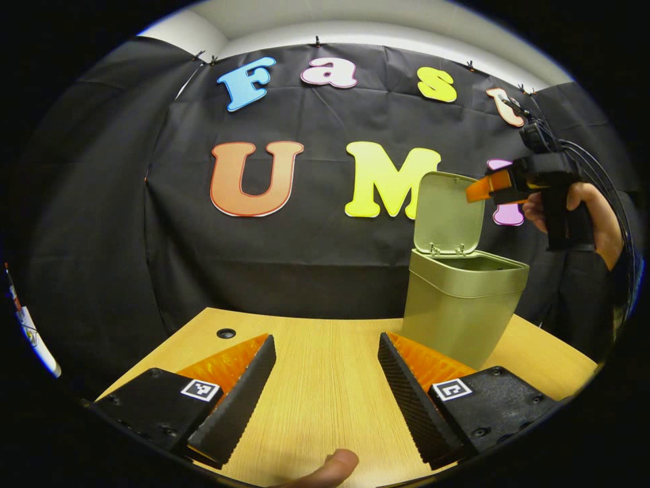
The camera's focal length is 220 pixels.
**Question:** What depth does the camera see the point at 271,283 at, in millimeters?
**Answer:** Approx. 613 millimeters.

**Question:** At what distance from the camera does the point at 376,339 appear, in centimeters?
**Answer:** Approx. 47 centimeters.

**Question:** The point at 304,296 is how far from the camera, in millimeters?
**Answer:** Approx. 622 millimeters.

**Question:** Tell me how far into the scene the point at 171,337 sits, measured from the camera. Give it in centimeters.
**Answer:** Approx. 38 centimeters.

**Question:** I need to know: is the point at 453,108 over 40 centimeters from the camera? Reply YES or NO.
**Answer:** YES.

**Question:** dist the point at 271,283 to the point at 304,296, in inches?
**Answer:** Approx. 4 inches.

